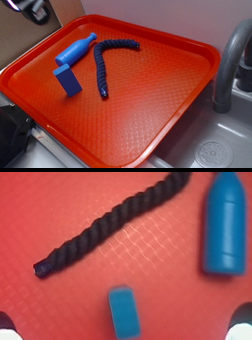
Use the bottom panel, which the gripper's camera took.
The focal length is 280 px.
> How long would the blue block at (126, 314) be if I held it up to a ruler? Roughly is fine.
Somewhere around 3 centimetres.
> Estimate depth: the blue block at (126, 314). Roughly is fine.
17 centimetres.
